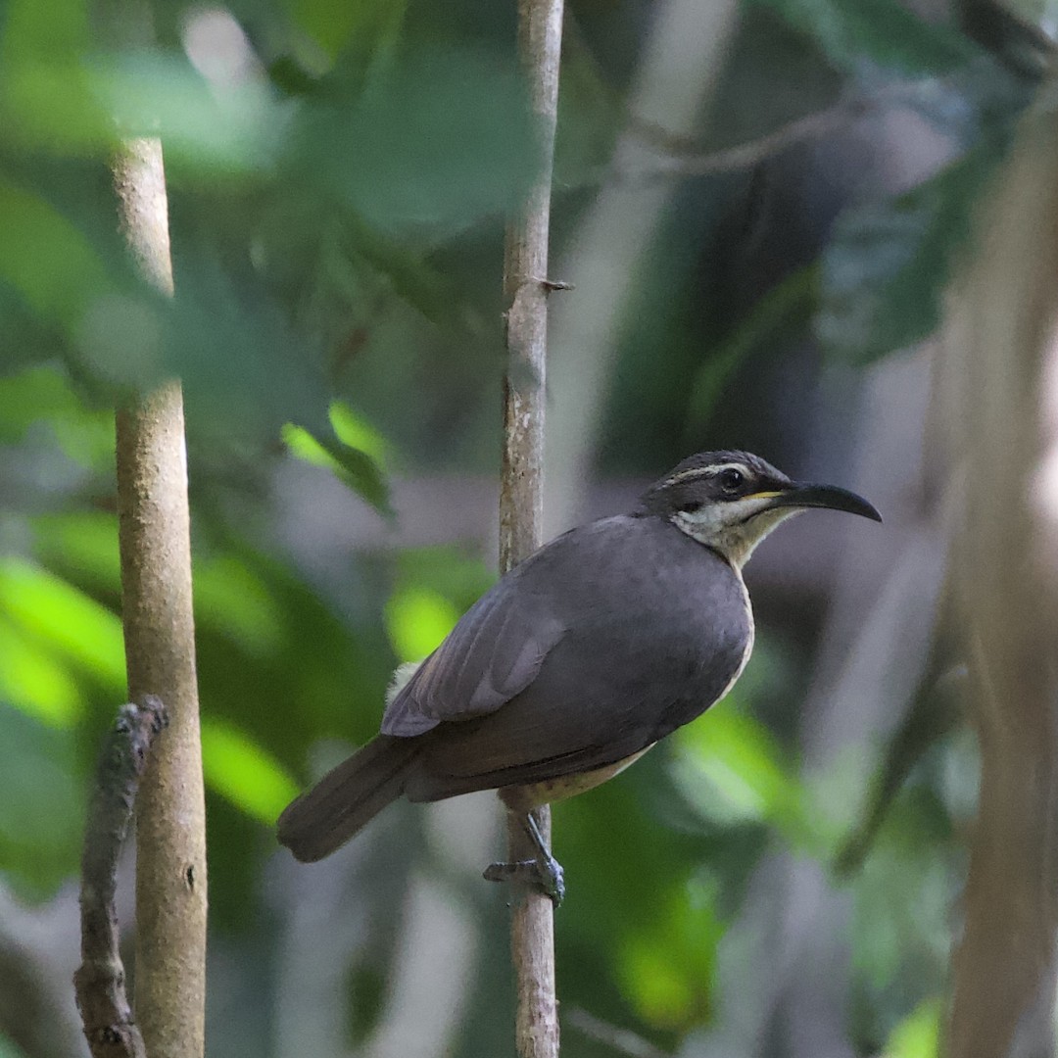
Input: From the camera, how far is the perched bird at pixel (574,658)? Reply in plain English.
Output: The distance between the lens and the perched bird at pixel (574,658) is 30.8 inches.
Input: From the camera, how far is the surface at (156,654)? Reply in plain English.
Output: The distance between the lens and the surface at (156,654) is 24.7 inches.
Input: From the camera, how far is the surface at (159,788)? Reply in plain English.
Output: The distance between the lens and the surface at (159,788) is 24.6 inches.
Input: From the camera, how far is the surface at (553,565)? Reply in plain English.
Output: The distance between the lens and the surface at (553,565) is 31.1 inches.
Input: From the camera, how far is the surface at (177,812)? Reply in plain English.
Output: The distance between the lens and the surface at (177,812) is 24.7 inches.
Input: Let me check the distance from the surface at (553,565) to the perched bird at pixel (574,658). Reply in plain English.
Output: The surface at (553,565) and the perched bird at pixel (574,658) are 1.4 inches apart.
